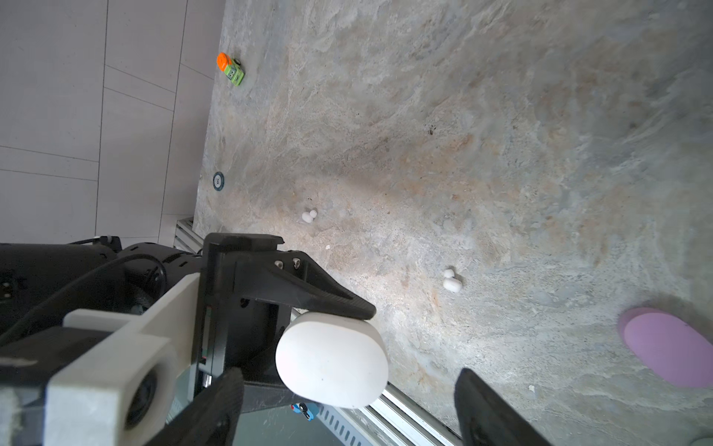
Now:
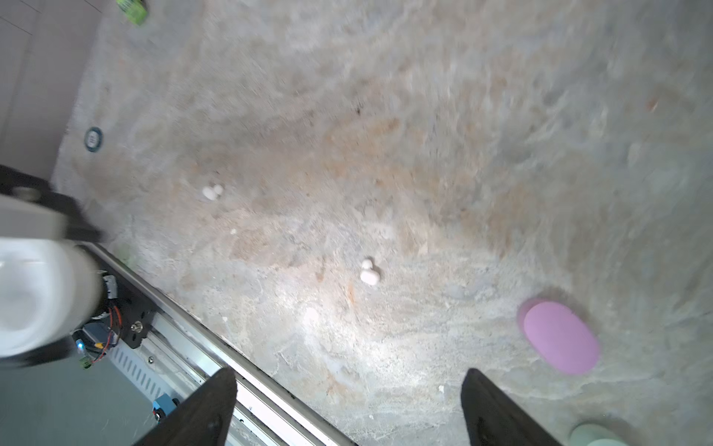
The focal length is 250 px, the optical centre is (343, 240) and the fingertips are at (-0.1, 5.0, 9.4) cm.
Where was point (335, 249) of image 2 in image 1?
[417, 259]
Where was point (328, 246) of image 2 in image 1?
[410, 257]
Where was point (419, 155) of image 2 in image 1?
[496, 167]
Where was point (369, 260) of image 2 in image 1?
[450, 269]
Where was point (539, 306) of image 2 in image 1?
[643, 316]
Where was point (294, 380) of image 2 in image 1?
[389, 370]
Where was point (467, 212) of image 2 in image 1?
[553, 220]
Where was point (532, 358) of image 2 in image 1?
[638, 366]
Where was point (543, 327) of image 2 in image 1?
[648, 338]
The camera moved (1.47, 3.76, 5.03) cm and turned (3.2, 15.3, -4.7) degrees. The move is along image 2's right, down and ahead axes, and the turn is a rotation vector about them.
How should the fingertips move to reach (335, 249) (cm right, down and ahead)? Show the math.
Match in image 1: (417, 259)
Lens distortion: small
Without the rotation = (417, 259) rotated by (-3.2, -15.3, 4.7) degrees = (346, 275)
Parallax in y = 275 - 249 = 26 px
Pixels from centre = 275 - 240 = 35 px
Depth = (focal length * move down - pixels from centre * move ahead) / parallax = (250 * 3.76 - 35 * 5.03) / 26 = (940 - 176.05) / 26 = 763.95 / 26 = 29.4 cm
Right of the camera: about -0.9 cm
Down from the camera: about 0.9 cm
From the fingertips = (right, down, depth) - fingertips = (-0.9, 0.9, 29.4) - (-0.1, 5.0, 9.4) = (-0.8, -4.1, 20.0) cm
Between the fingers? no
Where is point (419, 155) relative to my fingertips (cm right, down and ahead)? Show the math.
Match in image 1: (496, 167)
Lens distortion: small
Without the rotation = (496, 167) rotated by (-3.2, -15.3, 4.7) degrees = (418, 198)
Parallax in y = 198 - 155 = 43 px
Pixels from centre = 198 - 240 = -42 px
Depth = (focal length * move down - pixels from centre * move ahead) / parallax = (250 * 3.76 - (-42) * 5.03) / 43 = (940 - (-211.26)) / 43 = 1151.26 / 43 = 26.8 cm
Right of the camera: about 8.1 cm
Down from the camera: about -8.5 cm
From the fingertips = (right, down, depth) - fingertips = (8.1, -8.5, 26.8) - (-0.1, 5.0, 9.4) = (8.2, -13.5, 17.4) cm
Between the fingers? no
